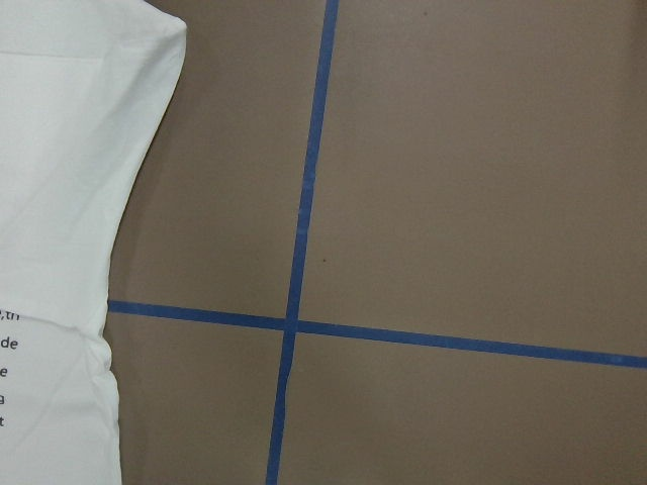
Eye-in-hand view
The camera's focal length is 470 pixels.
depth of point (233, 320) Around 38.3 cm.
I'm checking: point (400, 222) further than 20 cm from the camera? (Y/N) Y.
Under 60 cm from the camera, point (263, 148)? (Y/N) Y.
